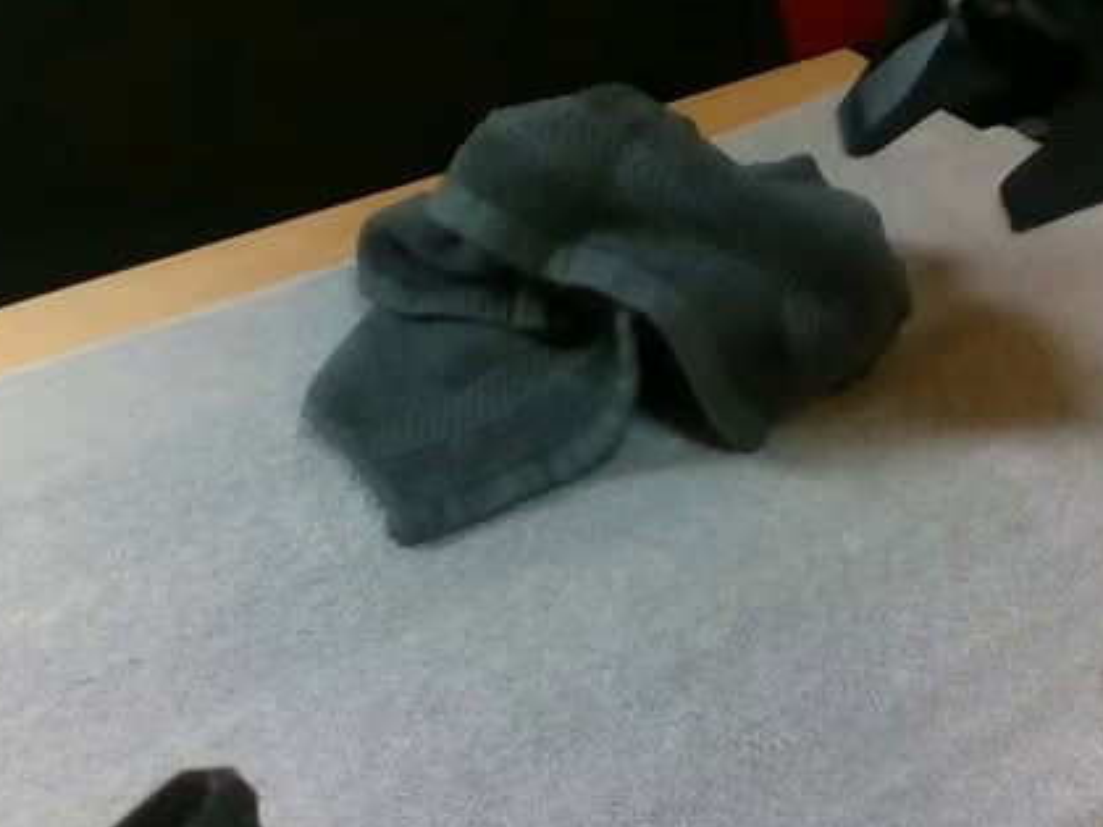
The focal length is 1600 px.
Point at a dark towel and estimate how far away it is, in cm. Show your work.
Location: (584, 227)
Endpoints: (324, 365), (875, 210)
Size in pixels = √((875 − 324)² + (365 − 210)²) = 572 px
Physical size ≈ 25.5 cm
Distance from the camera = focal length × physical size ÷ size in pixels = 1600 × 25.5 ÷ 572 = 71.3 cm
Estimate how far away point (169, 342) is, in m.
0.744
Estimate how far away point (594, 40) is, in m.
1.151
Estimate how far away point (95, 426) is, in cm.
69.5
